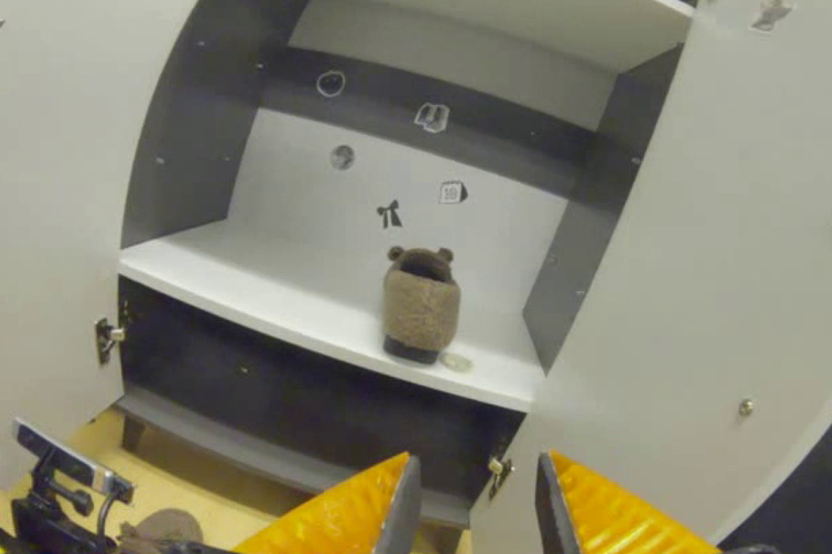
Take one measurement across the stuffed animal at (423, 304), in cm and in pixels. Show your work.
Real span ~ 7.2 cm
Endpoints: (383, 304), (459, 304)
Apparent span = 459 - 383 = 76 px
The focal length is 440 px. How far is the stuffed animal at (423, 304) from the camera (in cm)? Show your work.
Depth = focal length * real span / apparent span = 440 * 7.2 / 76 = 41.7 cm
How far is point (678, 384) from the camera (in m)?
0.232
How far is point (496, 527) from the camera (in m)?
0.376
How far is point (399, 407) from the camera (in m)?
0.609
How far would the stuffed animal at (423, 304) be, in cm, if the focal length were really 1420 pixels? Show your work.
Depth = focal length * real span / apparent span = 1420 * 7.2 / 76 = 134.5 cm
